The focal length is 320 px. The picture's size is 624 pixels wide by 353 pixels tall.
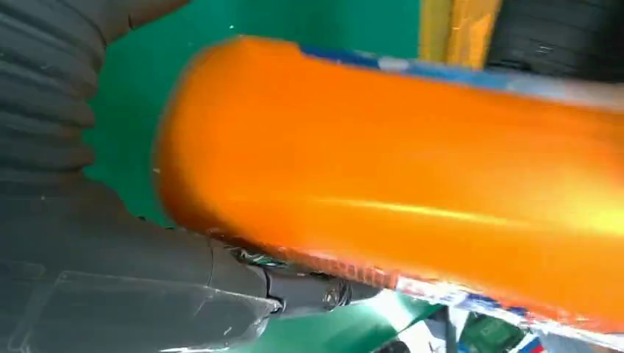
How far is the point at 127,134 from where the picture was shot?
8.47 inches

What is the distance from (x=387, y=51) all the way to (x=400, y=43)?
0.046 ft

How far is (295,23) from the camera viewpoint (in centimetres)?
22.3

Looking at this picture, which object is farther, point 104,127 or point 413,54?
point 413,54

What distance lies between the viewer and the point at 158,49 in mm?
195

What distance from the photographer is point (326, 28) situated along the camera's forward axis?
0.235 metres

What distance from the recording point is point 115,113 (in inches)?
8.04

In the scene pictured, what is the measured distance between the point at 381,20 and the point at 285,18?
0.083 meters

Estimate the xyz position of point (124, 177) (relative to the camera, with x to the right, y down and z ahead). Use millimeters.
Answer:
(-137, -1, 232)

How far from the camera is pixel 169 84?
0.687 ft

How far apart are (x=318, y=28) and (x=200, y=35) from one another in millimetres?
85

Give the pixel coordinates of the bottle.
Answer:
(398, 168)

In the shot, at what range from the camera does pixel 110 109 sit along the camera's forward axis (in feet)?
0.661

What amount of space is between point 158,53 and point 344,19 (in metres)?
0.133

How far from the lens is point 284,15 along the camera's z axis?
0.709 feet

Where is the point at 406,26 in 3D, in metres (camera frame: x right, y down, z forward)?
(0.079, -0.128, 0.266)

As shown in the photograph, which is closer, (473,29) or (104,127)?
(104,127)
